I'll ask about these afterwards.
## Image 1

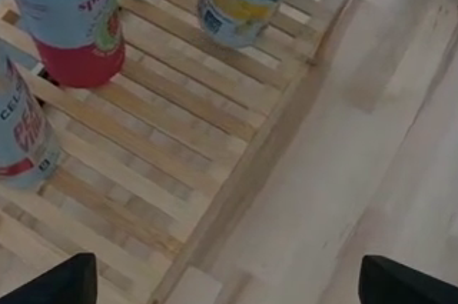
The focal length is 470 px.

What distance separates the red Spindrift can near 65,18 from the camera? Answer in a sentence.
It's about 288mm away.

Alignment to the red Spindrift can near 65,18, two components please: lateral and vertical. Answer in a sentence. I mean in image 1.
Slide 91mm left and 64mm up.

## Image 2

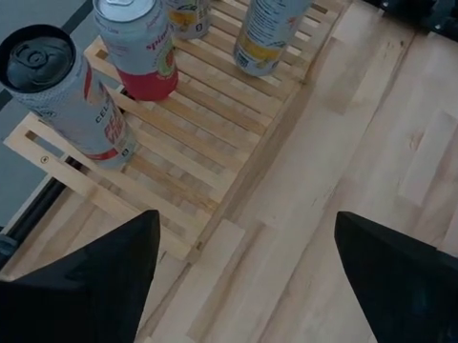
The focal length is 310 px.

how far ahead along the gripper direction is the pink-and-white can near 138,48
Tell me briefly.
Around 208mm to go.

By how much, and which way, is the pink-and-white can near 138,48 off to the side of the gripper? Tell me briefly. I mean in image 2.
For the pink-and-white can near 138,48: 89mm left.

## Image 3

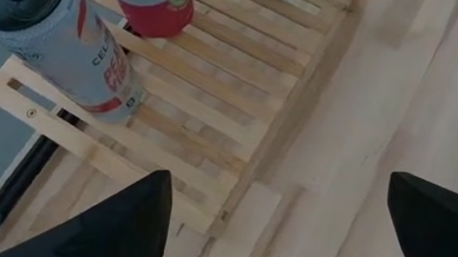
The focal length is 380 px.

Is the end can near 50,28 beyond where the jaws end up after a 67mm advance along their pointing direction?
yes

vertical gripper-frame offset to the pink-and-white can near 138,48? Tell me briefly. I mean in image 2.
Estimate: 68mm up.

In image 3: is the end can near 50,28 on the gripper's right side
no

